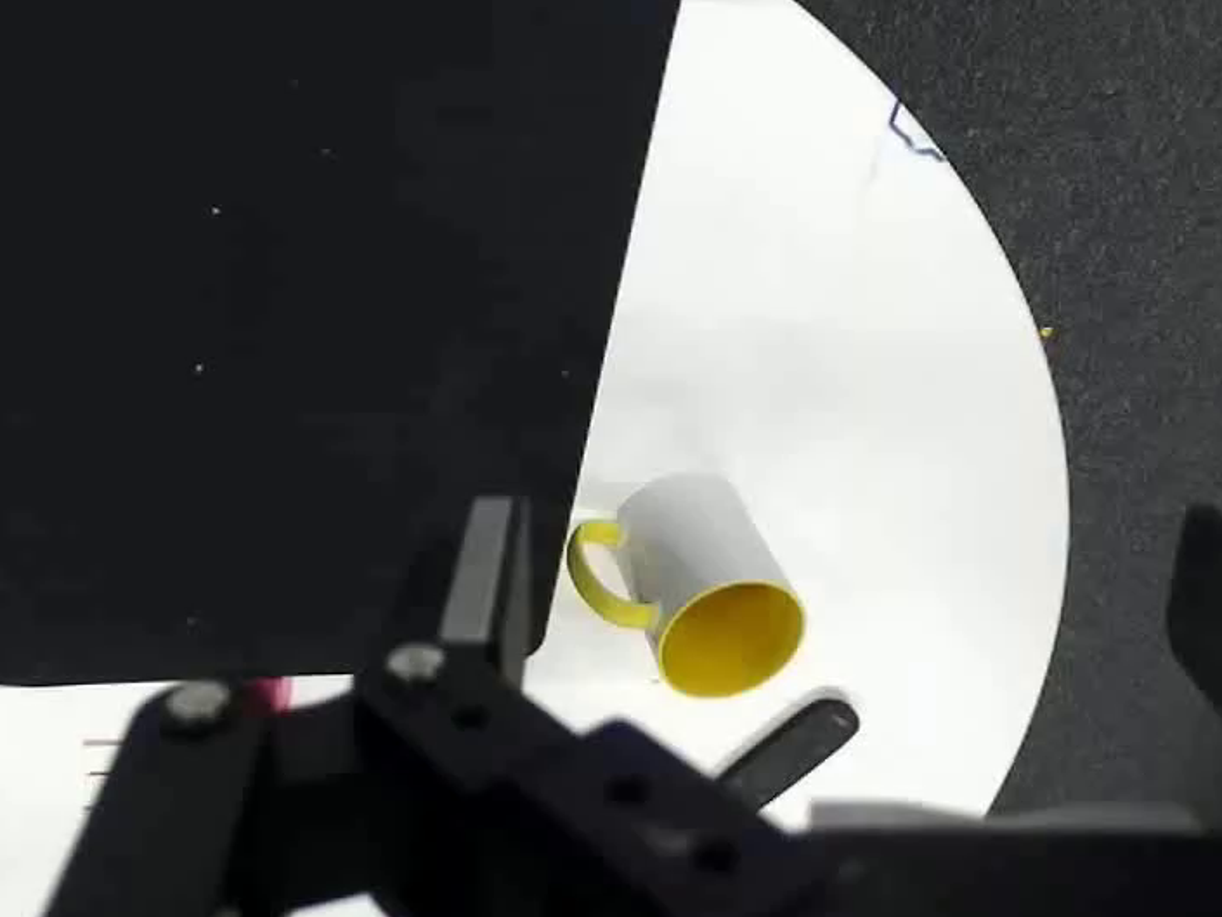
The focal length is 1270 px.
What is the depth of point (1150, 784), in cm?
240.1
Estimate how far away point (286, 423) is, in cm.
60.6
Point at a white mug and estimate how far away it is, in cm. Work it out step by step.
Pixel: (711, 604)
Edge pixels: (631, 498), (745, 690)
Span in pixels = √((745 - 631)² + (690 - 498)²) = 223 px
Physical span ≈ 11.9 cm
Depth = focal length × physical span / span in pixels = 1270 × 11.9 / 223 = 67.8 cm
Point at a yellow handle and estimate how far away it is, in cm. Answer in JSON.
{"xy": [626, 612], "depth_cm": 65.1}
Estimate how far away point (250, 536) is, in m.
0.635
